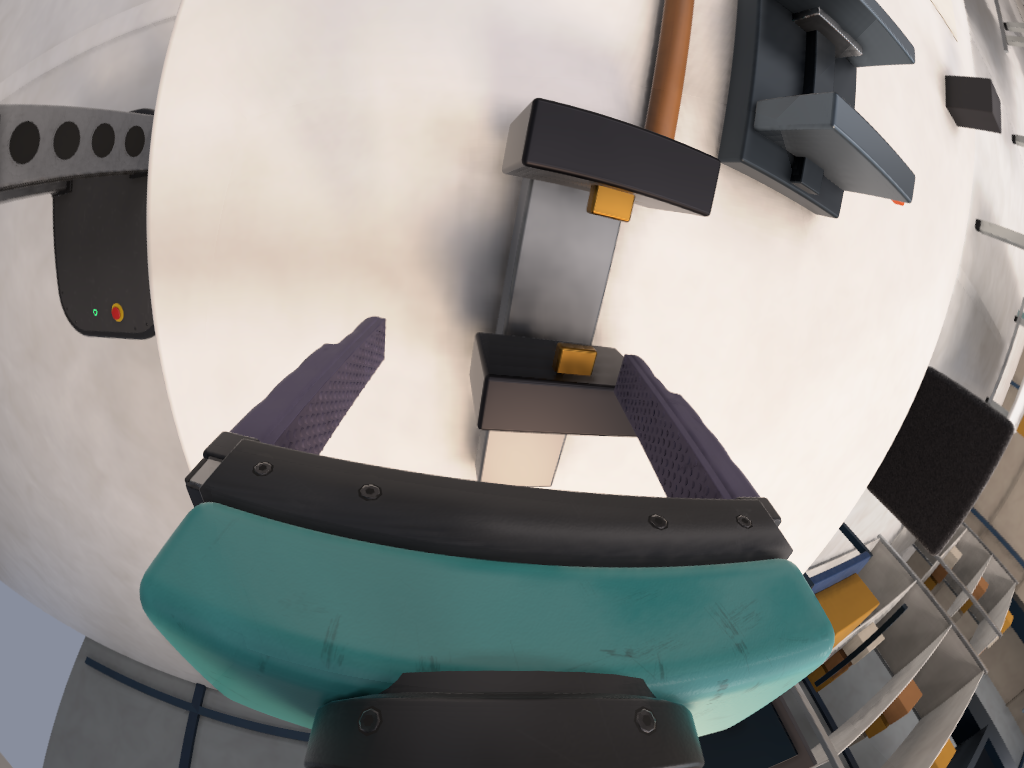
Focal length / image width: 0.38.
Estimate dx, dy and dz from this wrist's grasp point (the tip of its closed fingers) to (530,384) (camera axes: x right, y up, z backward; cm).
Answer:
(1.4, -1.5, -0.8)

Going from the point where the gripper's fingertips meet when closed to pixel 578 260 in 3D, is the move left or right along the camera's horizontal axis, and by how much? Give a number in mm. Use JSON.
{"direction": "right", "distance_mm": 50}

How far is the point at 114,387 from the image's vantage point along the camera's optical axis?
3.005ft

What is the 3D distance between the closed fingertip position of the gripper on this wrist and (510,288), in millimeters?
76

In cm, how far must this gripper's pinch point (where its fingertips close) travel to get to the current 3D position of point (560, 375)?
3.9

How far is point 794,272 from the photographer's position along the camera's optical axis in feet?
1.071

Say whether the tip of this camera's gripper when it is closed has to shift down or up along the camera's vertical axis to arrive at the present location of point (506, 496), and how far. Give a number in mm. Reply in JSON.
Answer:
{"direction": "down", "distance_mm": 38}

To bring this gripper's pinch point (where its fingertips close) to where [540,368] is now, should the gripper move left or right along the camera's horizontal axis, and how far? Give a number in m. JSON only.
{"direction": "right", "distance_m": 0.021}

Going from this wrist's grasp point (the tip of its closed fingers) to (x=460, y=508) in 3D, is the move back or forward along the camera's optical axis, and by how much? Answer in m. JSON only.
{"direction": "back", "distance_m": 0.137}

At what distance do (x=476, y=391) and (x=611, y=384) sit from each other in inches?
3.20

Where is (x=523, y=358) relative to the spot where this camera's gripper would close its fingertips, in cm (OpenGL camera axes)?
(1.1, 0.1, -3.3)

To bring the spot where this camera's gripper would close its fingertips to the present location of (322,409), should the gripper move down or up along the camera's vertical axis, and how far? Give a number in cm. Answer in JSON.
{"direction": "down", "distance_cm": 2.4}

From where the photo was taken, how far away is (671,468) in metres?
0.138

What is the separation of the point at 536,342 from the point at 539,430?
70 mm

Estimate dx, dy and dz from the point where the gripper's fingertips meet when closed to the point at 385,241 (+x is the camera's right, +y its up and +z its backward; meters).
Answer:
(-0.088, 0.089, -0.055)

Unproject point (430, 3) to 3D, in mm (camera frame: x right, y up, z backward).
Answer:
(-58, 272, -181)

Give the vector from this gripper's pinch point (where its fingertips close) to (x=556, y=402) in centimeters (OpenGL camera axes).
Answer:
(3.0, -2.6, -1.6)

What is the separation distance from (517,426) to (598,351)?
9.3cm

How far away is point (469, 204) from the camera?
10.26 inches

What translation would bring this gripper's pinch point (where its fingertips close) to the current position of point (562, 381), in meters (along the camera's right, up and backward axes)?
(0.033, -0.014, -0.012)
